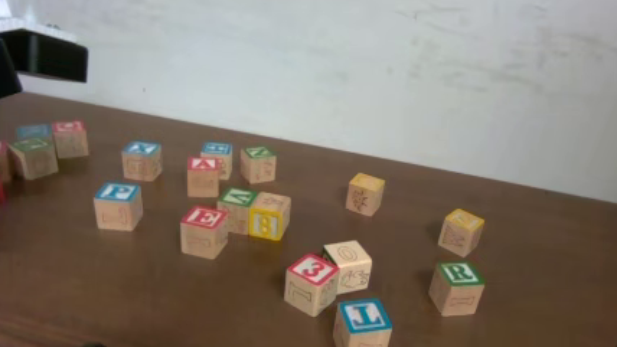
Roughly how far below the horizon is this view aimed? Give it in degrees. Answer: 26
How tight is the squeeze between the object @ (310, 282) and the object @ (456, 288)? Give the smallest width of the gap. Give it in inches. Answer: 3.2
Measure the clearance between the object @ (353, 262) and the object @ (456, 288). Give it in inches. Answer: 2.0
